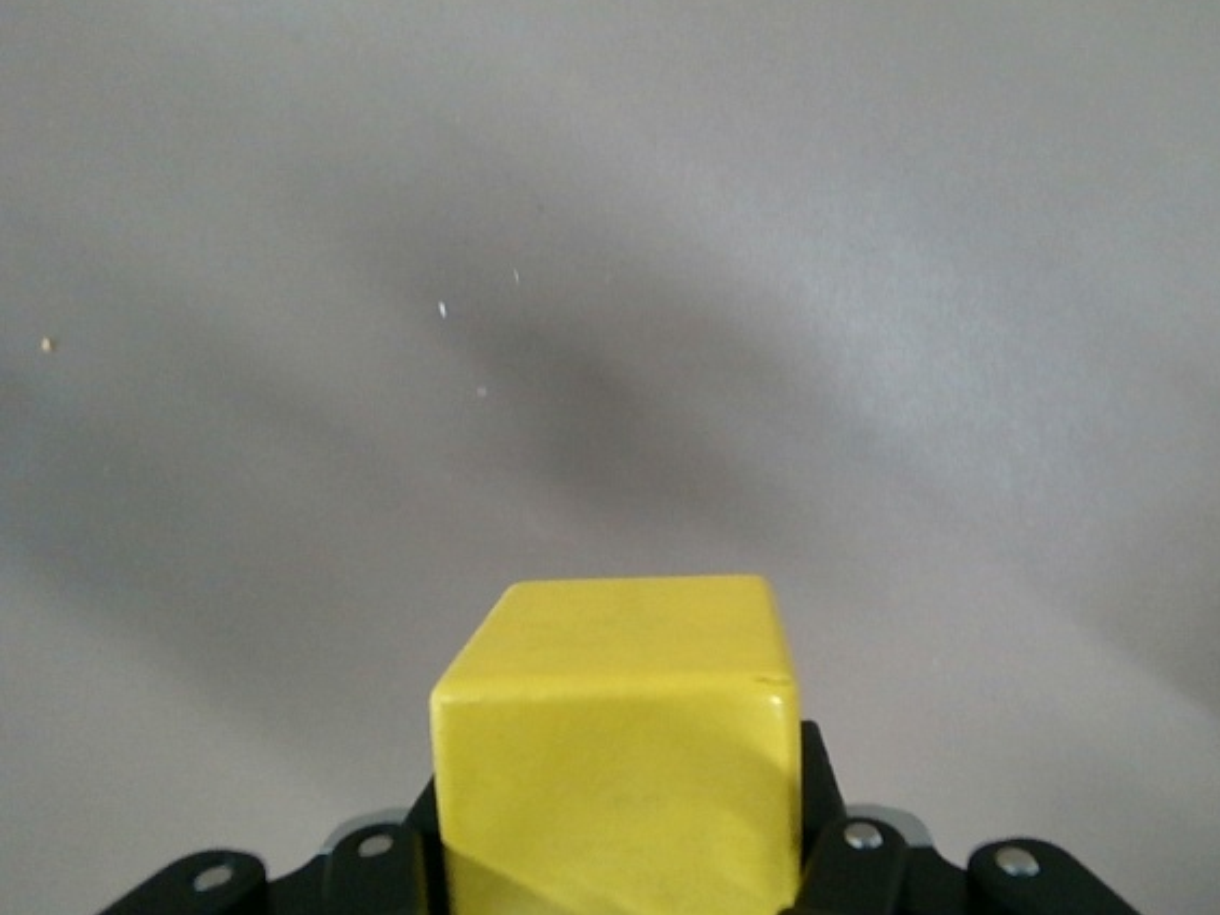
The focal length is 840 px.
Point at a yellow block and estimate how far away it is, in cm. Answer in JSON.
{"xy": [616, 721], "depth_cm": 11.6}
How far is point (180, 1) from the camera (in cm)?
31.5
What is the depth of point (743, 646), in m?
0.128
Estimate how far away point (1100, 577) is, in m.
0.324
